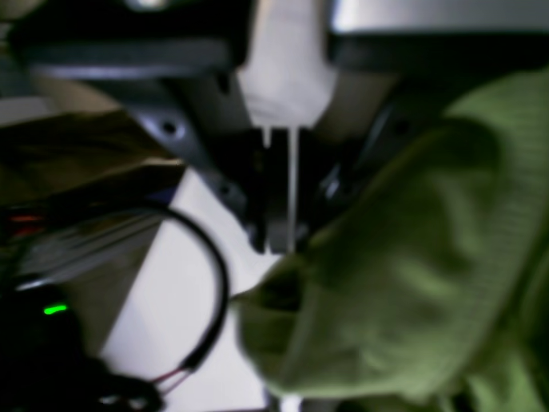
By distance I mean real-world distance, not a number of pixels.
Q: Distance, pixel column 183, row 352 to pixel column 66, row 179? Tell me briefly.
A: They're about 0.53 m apart.
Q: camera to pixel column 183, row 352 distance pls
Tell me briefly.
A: Its depth is about 0.50 m.
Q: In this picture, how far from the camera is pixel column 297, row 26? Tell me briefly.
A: The camera is 0.17 m from pixel column 297, row 26.
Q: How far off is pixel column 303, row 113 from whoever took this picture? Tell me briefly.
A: That's 0.19 m.
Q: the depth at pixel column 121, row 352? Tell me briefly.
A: I'd say 0.78 m.
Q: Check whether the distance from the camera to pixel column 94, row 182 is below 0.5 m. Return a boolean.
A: False
